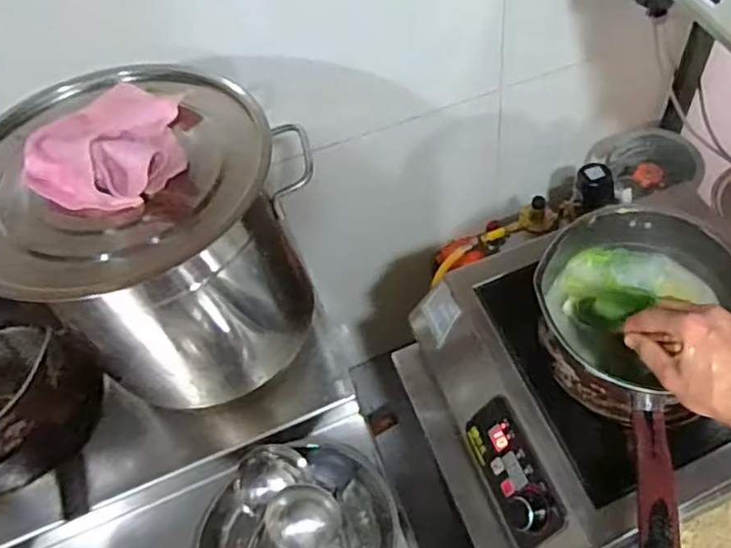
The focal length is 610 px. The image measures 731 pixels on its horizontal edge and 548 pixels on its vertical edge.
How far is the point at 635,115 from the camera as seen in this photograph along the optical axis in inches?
49.91

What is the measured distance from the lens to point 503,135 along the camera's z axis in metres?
1.18

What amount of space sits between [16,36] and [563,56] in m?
0.82

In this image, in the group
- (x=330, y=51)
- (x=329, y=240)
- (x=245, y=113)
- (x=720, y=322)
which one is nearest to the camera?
(x=720, y=322)

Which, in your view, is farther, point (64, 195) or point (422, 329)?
point (422, 329)

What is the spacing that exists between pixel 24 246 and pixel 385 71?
0.64m

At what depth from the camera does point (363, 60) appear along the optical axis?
1.05 meters

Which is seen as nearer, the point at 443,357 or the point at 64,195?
the point at 64,195

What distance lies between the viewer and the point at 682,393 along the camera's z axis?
458mm

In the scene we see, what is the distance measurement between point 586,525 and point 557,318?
22.6cm

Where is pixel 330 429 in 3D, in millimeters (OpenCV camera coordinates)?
(-42, 209, 838)

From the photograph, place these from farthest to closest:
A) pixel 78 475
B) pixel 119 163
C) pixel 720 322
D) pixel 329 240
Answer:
pixel 329 240
pixel 78 475
pixel 119 163
pixel 720 322

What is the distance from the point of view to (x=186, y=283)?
67.2 centimetres

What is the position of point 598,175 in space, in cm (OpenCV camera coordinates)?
(43.7, -18.4, 108.7)

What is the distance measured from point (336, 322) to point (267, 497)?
655 millimetres

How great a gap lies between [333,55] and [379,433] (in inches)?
32.80

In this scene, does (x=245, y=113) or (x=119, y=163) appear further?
(x=245, y=113)

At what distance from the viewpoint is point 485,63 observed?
1.05m

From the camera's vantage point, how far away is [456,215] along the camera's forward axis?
133.1cm

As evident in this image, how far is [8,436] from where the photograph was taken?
79.5 centimetres

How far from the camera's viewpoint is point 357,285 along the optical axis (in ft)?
4.53

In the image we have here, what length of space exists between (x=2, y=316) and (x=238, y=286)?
395 mm

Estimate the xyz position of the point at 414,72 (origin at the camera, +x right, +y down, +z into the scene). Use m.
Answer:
(0.091, -0.353, 1.070)
